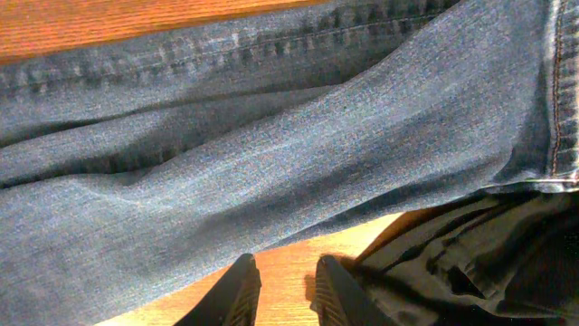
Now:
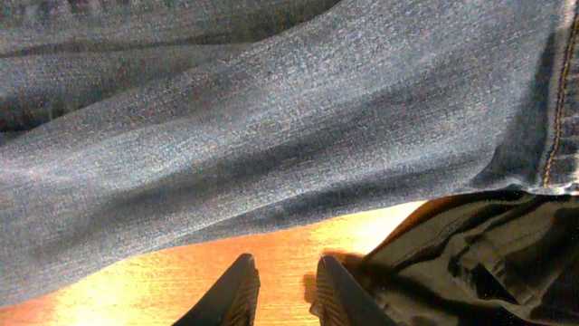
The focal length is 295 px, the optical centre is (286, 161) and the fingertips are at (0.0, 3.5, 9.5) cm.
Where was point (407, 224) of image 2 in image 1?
[391, 232]
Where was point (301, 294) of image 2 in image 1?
[302, 296]
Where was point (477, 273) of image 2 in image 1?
[451, 272]
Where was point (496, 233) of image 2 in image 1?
[468, 236]
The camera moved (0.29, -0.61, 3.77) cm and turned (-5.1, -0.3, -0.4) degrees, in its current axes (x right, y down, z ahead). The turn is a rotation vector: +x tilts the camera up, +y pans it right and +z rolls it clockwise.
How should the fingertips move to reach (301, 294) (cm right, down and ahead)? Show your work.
Match in image 1: (302, 296)
Lens distortion: small
Corrected for the turn = (302, 296) rotated by (5.1, 0.3, 0.4) degrees = (302, 266)
Shift in y = 266 - 294 = -28 px
Pixels from centre = 266 - 161 = 105 px
Depth = (focal length * move down - pixels from centre * move ahead) / shift = (295 * (-0.61) - 105 * 3.77) / (-28) = (-179.95 - 395.85) / (-28) = -575.8 / (-28) = 20.6 cm
Right of the camera = (x - centre x) * depth / focal length = (301 - 286) * 20.6 / 295 = 1.0 cm
Down from the camera = (y - centre y) * depth / focal length = (294 - 161) * 20.6 / 295 = 9.3 cm
From the fingertips = (right, down, depth) - fingertips = (1.0, 9.3, 20.6) - (0.0, 3.5, 9.5) = (1.0, 5.8, 11.1) cm
Is that point where the fingertips would close? no
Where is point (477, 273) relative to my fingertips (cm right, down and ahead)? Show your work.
Match in image 1: (451, 272)
Lens distortion: small
Corrected for the turn = (451, 272) rotated by (5.1, 0.3, 0.4) degrees = (448, 244)
Shift in x = 448 - 477 = -29 px
Pixels from centre = 448 - 286 = 162 px
Depth = (focal length * move right - pixels from centre * move ahead) / shift = (295 * 0.29 - 162 * 3.77) / (-29) = (85.55 - 610.74) / (-29) = -525.19 / (-29) = 18.1 cm
Right of the camera = (x - centre x) * depth / focal length = (477 - 286) * 18.1 / 295 = 11.7 cm
Down from the camera = (y - centre y) * depth / focal length = (273 - 161) * 18.1 / 295 = 6.9 cm
From the fingertips = (right, down, depth) - fingertips = (11.7, 6.9, 18.1) - (0.0, 3.5, 9.5) = (11.7, 3.4, 8.6) cm
Is that point where the fingertips would close? no
